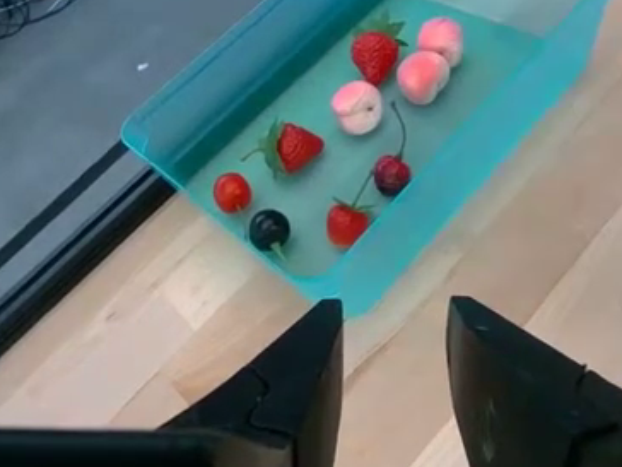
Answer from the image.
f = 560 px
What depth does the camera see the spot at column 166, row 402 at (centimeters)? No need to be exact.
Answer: It's about 31 cm away.
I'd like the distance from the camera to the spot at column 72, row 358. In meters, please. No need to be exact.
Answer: Close to 0.35 m.
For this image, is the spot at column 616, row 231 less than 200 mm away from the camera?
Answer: no
